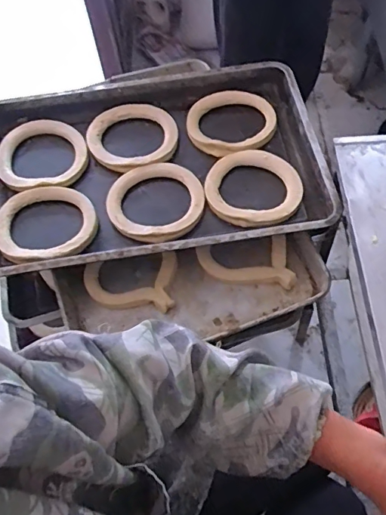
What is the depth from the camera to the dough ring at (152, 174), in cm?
81.2
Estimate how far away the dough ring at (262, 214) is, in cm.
82.1
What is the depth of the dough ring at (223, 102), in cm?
89.4
